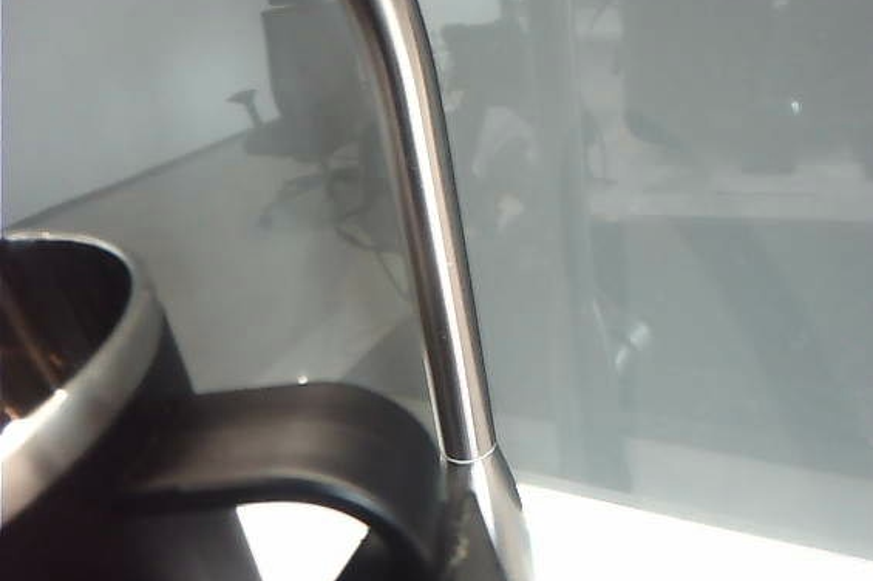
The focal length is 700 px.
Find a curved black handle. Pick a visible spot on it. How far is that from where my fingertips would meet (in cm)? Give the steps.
Where the fingertips would meet: pixel (437, 523), depth ~ 9.6 cm
Curved black handle: pixel (334, 445), depth ~ 7.9 cm
Forward = object depth - fingertip depth = 7.9 - 9.6 = -1.7 cm
Right of the fingertips ~ -1.0 cm
Down from the fingertips ~ -1.5 cm
Straight-line distance = sqrt(forward**2 + right**2 + down**2) = sqrt((-1.7)**2 + (-1.0)**2 + (-1.5)**2) = 2.5 cm
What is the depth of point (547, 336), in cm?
34.3
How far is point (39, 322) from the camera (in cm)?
11.5
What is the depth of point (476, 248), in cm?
33.7
